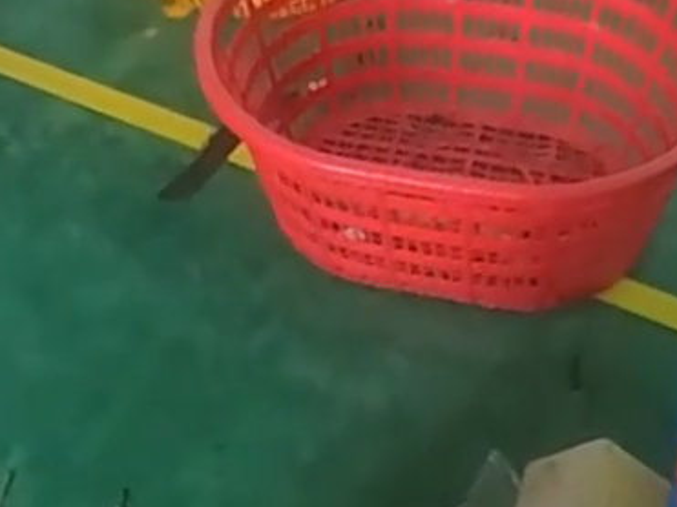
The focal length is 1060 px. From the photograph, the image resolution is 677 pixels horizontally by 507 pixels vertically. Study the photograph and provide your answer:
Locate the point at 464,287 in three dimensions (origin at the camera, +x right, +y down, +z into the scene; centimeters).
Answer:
(15.4, 4.1, 128.5)

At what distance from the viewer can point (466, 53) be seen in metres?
1.48

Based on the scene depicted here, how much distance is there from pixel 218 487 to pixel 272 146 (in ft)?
1.30

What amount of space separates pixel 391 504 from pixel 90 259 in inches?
21.95

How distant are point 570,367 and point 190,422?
455 millimetres

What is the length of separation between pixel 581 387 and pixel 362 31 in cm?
61.4

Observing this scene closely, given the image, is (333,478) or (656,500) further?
(333,478)

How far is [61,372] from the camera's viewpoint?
133.4 centimetres

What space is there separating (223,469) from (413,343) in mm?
269

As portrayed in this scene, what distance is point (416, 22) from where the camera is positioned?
1487 millimetres

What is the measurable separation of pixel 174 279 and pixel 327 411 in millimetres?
299

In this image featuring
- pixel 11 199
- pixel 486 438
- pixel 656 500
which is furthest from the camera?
pixel 11 199

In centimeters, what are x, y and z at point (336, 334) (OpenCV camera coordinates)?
(-0.2, 10.0, 131.2)

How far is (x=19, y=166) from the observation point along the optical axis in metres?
1.59

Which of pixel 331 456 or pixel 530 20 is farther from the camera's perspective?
pixel 530 20

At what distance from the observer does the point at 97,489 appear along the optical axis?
1.24 meters

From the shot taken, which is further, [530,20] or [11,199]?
[11,199]

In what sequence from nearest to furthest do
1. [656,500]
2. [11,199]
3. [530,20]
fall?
[656,500] < [530,20] < [11,199]

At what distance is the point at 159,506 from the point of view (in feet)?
4.04

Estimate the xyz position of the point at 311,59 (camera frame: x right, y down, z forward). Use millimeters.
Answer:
(-39, -282, 1536)

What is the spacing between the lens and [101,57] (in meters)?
1.79

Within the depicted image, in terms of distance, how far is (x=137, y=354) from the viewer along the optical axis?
1342 mm

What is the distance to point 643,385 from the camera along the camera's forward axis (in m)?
1.20
